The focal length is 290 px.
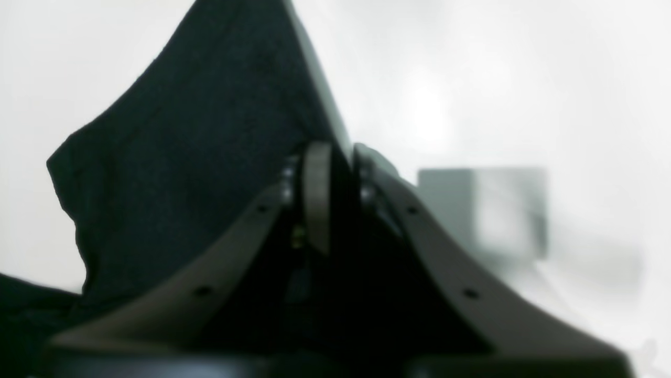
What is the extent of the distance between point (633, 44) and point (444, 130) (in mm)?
61

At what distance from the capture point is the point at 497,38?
0.330 ft

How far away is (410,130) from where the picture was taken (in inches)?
4.54

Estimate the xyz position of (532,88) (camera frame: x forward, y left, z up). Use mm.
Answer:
(99, -68, 35)

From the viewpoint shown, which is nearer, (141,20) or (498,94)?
(498,94)

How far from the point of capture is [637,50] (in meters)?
0.09

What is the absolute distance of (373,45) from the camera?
0.12 m

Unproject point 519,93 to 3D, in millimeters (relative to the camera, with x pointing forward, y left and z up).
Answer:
(101, -65, 34)

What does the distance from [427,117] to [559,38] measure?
0.157 feet

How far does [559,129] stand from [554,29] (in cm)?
3.3

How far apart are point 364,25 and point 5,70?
26.0 centimetres

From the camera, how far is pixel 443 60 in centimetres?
10.8

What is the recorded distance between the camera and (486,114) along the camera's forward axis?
10.5cm

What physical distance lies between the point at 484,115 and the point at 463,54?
0.078 feet

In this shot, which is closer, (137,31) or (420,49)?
(420,49)

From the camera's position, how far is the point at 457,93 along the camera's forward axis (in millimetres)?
107

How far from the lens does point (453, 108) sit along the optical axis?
108mm

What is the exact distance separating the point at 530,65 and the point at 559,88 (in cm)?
1.2

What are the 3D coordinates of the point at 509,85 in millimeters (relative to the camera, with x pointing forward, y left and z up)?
(101, -61, 37)

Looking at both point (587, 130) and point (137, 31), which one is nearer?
point (587, 130)

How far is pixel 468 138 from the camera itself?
109 millimetres
